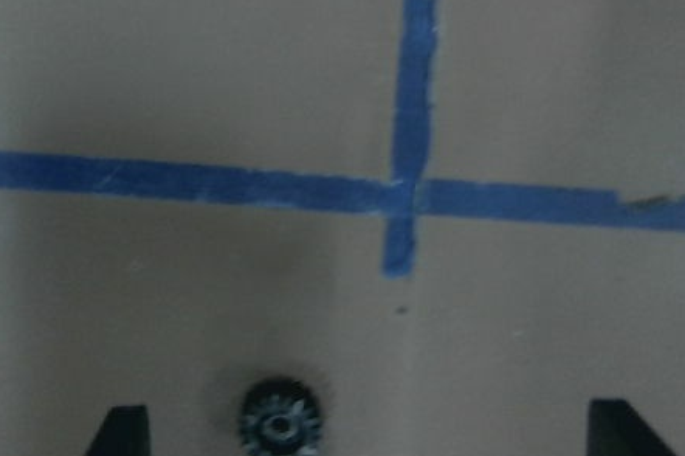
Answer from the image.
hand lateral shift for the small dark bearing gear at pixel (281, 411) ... left: 1.9 centimeters
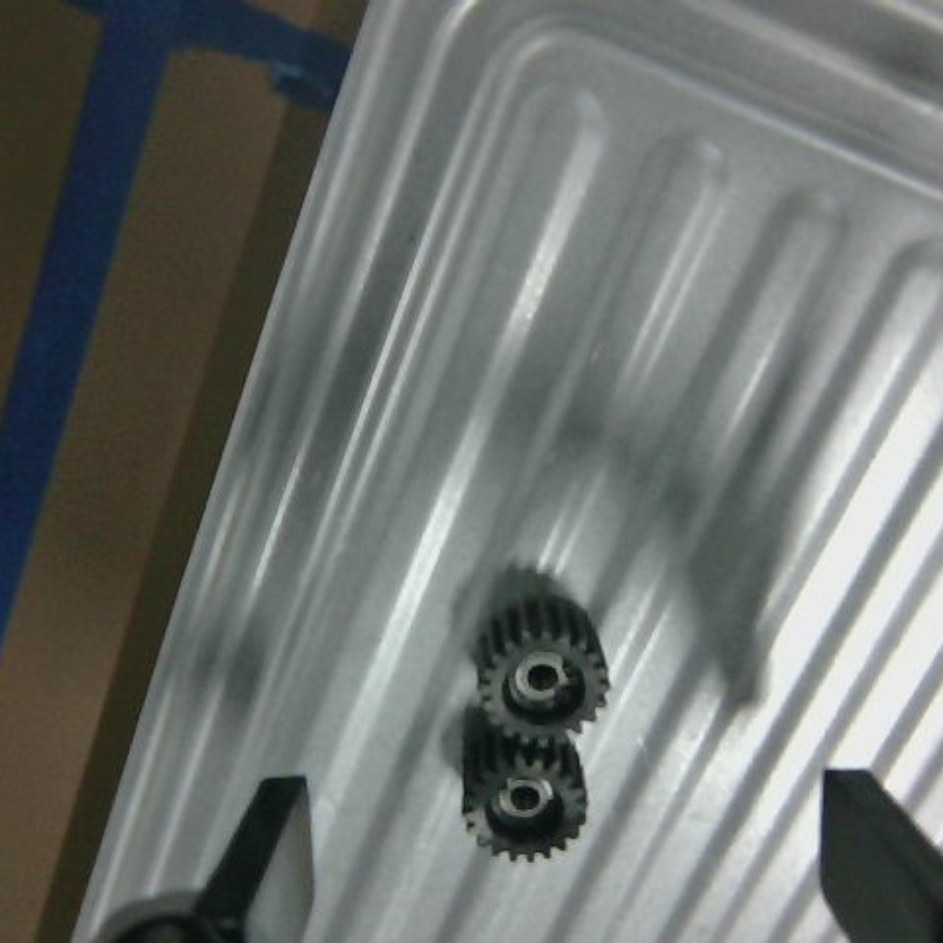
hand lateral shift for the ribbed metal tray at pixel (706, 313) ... right: 2.1 centimeters
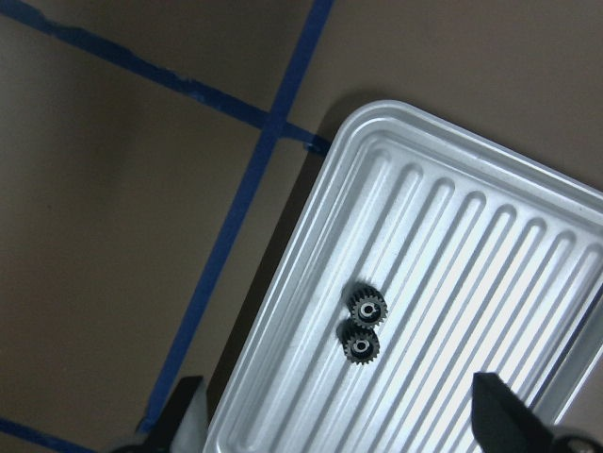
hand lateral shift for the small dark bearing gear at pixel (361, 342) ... right: 2.2 centimeters
